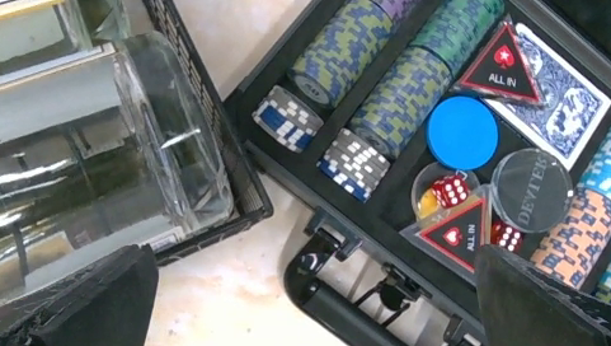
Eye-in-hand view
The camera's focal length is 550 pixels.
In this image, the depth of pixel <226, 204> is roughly 227 millimeters.
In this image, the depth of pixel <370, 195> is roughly 354 millimeters.
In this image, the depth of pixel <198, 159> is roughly 214 millimeters.
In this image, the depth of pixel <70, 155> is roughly 198 millimeters.
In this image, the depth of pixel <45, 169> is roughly 195 millimeters.
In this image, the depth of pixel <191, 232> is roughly 227 millimeters.
